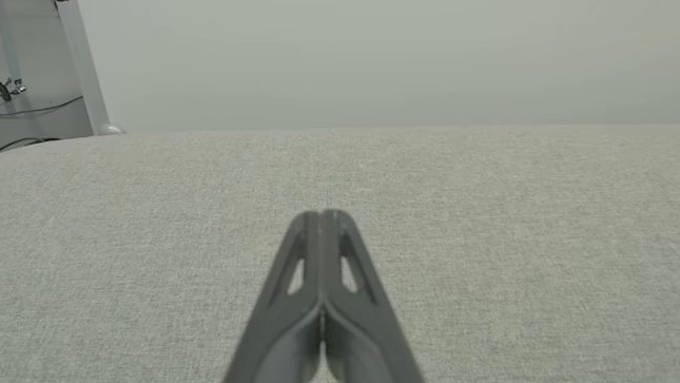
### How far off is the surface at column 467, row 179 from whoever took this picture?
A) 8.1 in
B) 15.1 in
B) 15.1 in

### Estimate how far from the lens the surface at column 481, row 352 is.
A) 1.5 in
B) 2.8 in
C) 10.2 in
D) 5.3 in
C) 10.2 in

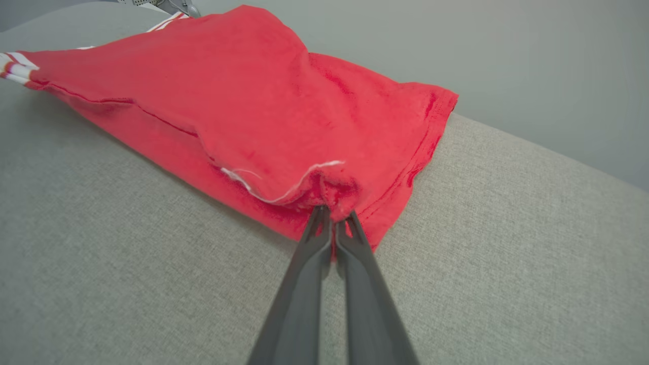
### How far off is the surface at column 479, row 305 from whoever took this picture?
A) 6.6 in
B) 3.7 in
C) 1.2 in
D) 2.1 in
A) 6.6 in

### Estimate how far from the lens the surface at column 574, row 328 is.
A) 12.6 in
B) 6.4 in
B) 6.4 in

